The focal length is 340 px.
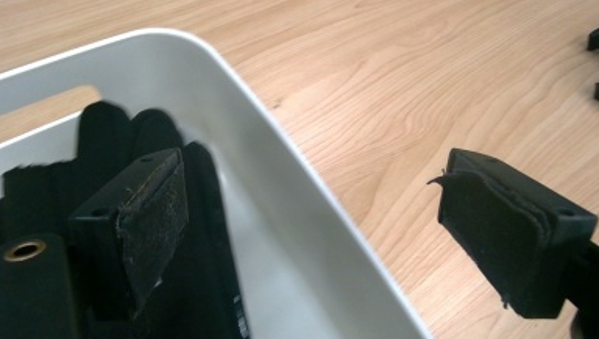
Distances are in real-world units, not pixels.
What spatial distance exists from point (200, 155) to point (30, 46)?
193mm

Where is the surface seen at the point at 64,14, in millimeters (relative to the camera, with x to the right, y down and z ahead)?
(-213, -140, 303)

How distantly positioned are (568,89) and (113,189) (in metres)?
0.438

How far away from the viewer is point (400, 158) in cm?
28.9

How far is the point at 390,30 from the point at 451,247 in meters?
0.226

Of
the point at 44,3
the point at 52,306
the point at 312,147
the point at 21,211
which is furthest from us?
the point at 44,3

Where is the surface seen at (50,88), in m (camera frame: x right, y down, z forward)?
(-0.132, -0.043, 0.176)

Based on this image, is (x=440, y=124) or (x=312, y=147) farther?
(x=440, y=124)

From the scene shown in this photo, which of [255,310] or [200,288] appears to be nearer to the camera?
[200,288]

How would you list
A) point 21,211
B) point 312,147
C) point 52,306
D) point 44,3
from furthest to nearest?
point 44,3 > point 312,147 > point 21,211 > point 52,306

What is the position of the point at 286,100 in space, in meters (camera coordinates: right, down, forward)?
(-0.012, -0.060, 0.297)

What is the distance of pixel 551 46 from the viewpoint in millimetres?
386

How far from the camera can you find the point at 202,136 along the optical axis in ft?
0.858

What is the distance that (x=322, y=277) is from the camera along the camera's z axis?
0.212 metres

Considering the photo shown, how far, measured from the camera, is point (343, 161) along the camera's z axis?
0.279 meters

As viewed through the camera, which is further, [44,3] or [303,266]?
[44,3]

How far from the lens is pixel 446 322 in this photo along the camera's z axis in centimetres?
23.6

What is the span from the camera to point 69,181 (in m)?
0.207

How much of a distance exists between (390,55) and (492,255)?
0.293 metres

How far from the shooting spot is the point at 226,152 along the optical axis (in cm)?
25.2

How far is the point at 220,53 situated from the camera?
30.9 cm

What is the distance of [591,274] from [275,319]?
184 millimetres

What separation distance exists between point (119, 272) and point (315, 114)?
0.243 meters
